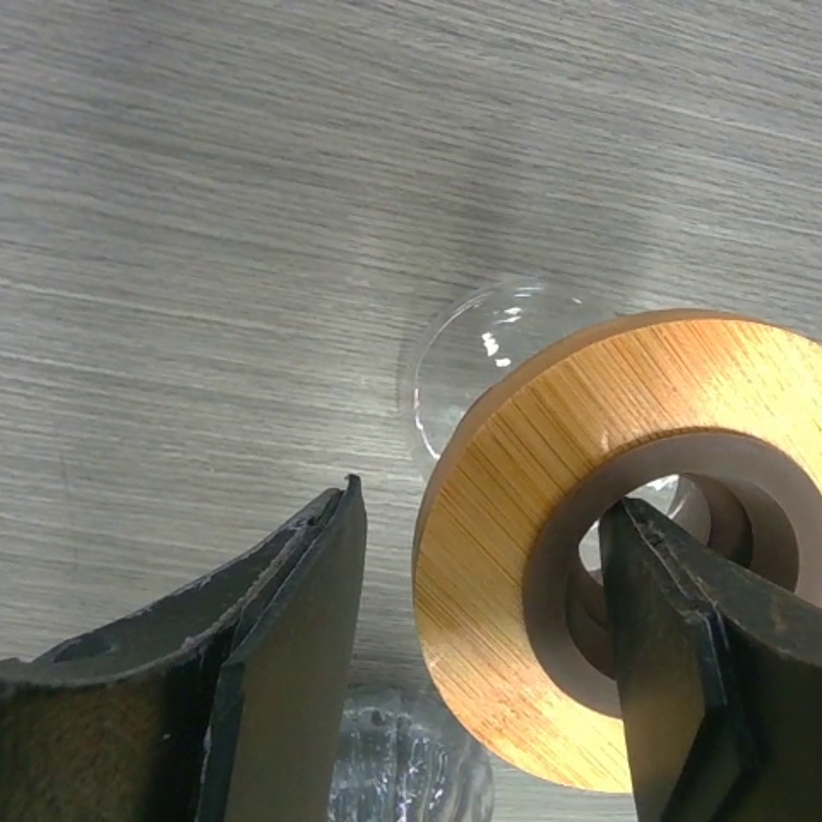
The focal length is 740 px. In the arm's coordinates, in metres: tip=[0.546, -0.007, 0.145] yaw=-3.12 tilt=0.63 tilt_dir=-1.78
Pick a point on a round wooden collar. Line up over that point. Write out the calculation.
Round wooden collar: pixel (696, 394)
Spot straight below the gripper: (485, 504)
Offset right in the picture ≈ 0.034 m
Offset up in the picture ≈ 0.027 m
Picture right, in the arm's axes = (cos(yaw), sin(yaw)) = (cos(-3.12), sin(-3.12)) = (-1.000, -0.022)
Picture up, in the arm's axes = (-sin(yaw), cos(yaw)) = (0.022, -1.000)
Move = offset right × picture right + offset up × picture up = 0.034 × (-1.000, -0.022) + 0.027 × (0.022, -1.000) = (-0.033, -0.028) m
New position = tip + move = (0.546, -0.007) + (-0.033, -0.028) = (0.513, -0.035) m
Length of the move = √((-0.033)² + (-0.028)²) = 0.043 m
Lined up before the move (within 0.02 m)? 0.043 ≥ 0.02, so no
